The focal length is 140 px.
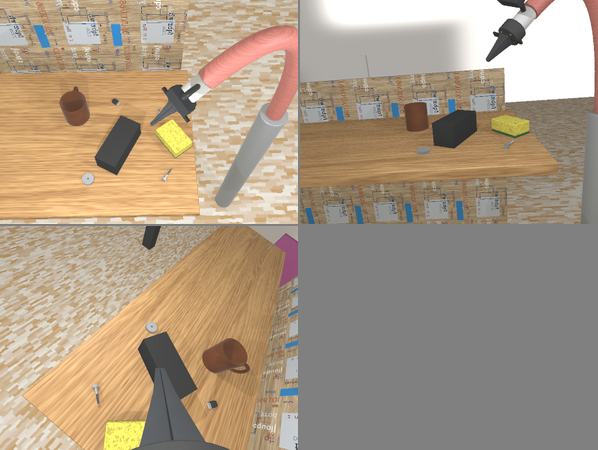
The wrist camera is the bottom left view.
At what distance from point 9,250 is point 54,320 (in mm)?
977

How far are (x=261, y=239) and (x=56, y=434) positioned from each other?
2.067 meters

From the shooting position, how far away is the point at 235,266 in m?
0.757

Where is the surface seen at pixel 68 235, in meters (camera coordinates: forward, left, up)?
(1.814, 1.040, 1.331)

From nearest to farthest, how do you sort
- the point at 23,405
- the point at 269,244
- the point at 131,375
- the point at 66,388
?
the point at 66,388 < the point at 131,375 < the point at 23,405 < the point at 269,244

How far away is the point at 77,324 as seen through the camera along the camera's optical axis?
1343 mm

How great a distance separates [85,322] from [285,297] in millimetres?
1711

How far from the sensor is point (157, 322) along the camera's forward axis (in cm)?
45.3

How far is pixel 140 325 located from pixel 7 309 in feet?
4.813

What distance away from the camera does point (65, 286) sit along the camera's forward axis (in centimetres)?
148.2

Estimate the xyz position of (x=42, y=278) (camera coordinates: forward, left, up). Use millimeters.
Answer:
(1450, 1100, 621)

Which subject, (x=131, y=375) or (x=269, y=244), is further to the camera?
(x=269, y=244)

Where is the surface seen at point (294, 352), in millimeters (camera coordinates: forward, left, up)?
(687, -720, -69)

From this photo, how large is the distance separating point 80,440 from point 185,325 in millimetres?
414

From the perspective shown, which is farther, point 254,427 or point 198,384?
point 254,427

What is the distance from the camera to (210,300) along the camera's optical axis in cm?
57.6

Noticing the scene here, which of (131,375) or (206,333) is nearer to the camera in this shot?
(131,375)

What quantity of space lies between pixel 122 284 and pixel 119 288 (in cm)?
9.0

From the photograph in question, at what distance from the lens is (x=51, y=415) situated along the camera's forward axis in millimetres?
280

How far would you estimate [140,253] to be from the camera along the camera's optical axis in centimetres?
207.3

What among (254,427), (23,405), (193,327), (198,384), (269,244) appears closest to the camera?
(198,384)

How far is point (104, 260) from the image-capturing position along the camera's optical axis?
1.807 metres

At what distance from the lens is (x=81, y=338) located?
1.297m
